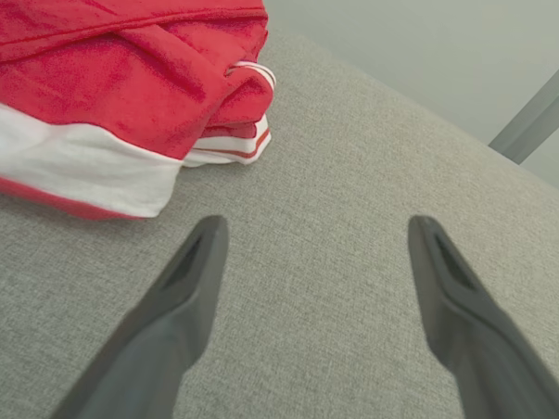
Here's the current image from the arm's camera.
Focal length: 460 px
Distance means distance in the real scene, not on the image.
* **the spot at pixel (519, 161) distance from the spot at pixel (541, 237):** 50 centimetres.
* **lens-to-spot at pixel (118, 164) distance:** 19 centimetres.
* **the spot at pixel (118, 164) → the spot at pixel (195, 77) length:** 5 centimetres.
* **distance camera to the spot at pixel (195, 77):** 20 centimetres.
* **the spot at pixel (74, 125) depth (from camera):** 18 centimetres.
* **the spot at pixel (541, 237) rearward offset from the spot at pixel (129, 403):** 30 centimetres.
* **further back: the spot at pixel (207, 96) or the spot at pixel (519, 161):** The spot at pixel (519, 161).
